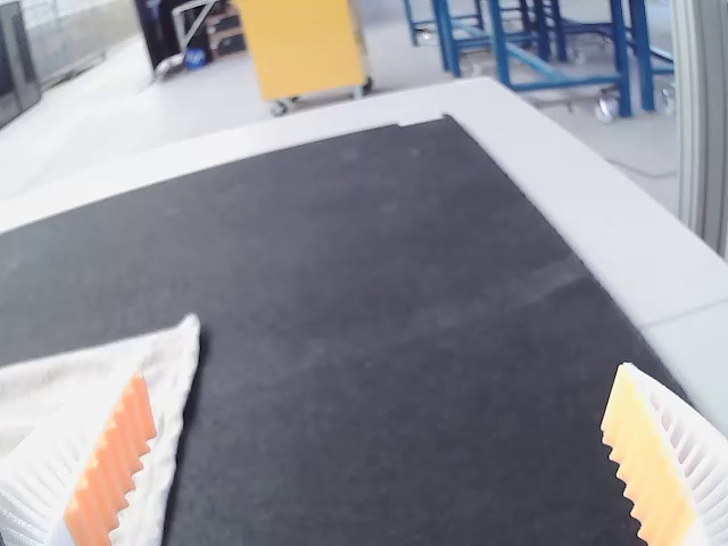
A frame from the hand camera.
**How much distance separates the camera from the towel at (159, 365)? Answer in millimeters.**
467

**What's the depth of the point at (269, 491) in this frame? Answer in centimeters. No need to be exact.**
34

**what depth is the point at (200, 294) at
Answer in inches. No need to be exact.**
22

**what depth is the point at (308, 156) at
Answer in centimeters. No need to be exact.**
84

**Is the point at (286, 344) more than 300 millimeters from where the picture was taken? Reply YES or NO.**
YES.

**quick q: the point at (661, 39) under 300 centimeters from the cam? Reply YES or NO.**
NO.

